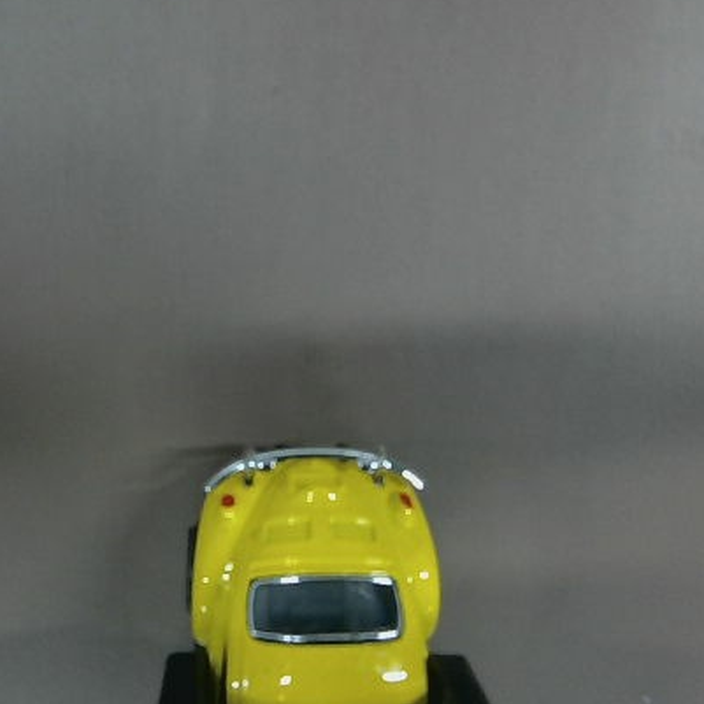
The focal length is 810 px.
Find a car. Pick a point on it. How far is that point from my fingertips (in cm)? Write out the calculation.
Where the fingertips would meet: pixel (313, 703), depth ≈ 16.0 cm
Car: pixel (313, 574), depth ≈ 13.8 cm
Forward = object depth - fingertip depth = 13.8 - 16.0 = -2.2 cm
Right of the fingertips ≈ -0.2 cm
Down from the fingertips ≈ -3.0 cm
Total distance = √(forward² + right² + down²) = √((-2.2)² + (-0.2)² + (-3.0)²) = 3.7 cm
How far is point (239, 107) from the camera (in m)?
0.16
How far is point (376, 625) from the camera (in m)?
0.14
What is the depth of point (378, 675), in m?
0.13
